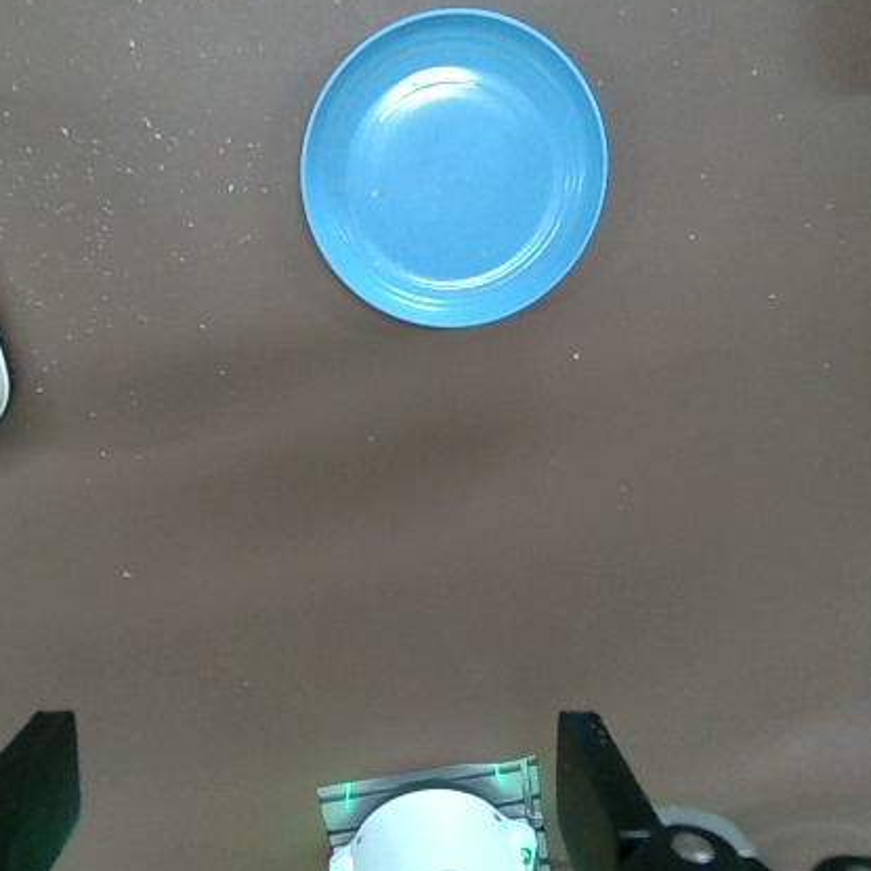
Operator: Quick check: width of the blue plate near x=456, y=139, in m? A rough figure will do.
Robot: 0.20
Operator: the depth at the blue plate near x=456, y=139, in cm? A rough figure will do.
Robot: 53
